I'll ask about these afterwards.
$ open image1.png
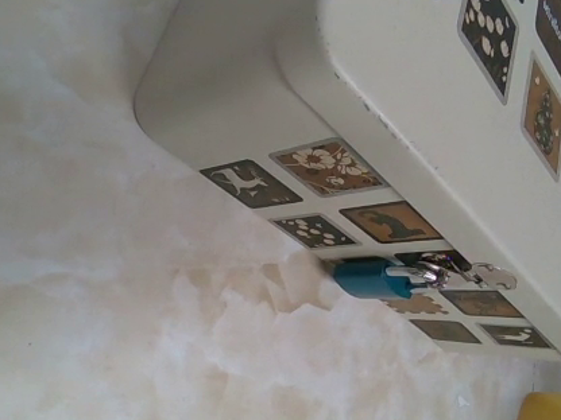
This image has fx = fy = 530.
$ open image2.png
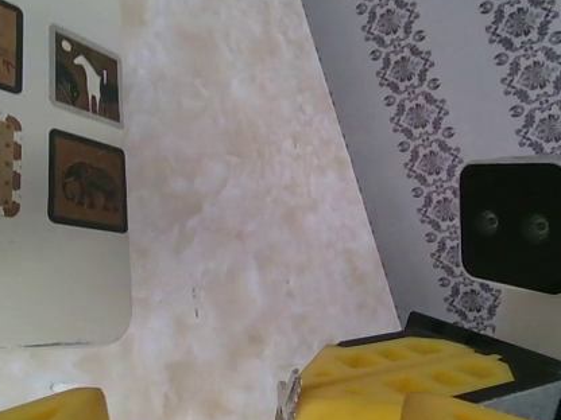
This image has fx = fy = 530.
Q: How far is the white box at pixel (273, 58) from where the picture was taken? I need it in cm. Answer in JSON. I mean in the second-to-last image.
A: {"value_cm": 13.1}
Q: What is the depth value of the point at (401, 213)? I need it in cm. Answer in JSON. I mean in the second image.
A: {"value_cm": 69.1}
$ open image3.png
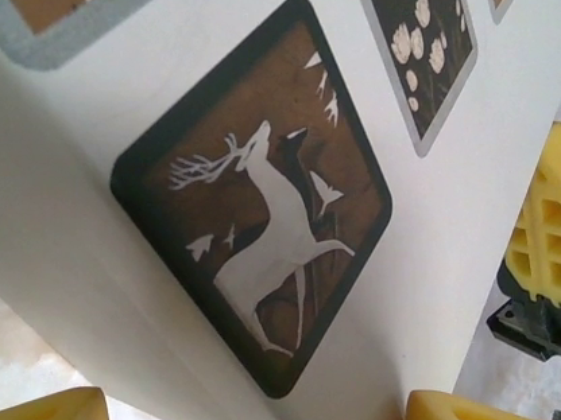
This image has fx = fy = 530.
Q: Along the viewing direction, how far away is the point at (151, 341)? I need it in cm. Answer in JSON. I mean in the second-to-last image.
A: {"value_cm": 33.1}
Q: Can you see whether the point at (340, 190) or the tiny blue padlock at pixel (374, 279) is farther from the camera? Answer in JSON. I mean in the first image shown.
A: {"value": "tiny blue padlock at pixel (374, 279)"}
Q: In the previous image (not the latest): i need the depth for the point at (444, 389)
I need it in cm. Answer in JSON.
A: {"value_cm": 13.3}
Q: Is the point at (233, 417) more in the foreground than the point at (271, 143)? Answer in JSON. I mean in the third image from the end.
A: {"value": false}
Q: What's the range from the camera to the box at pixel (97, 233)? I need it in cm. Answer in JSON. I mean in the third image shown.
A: {"value_cm": 5.6}
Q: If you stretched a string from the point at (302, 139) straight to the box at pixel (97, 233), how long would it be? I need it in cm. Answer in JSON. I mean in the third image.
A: {"value_cm": 3.0}
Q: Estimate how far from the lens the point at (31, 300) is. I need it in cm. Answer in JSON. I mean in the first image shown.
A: {"value_cm": 14.6}
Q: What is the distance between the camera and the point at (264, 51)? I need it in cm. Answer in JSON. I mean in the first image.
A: {"value_cm": 13.3}
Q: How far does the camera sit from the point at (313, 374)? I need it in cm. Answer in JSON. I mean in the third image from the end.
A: {"value_cm": 22.7}
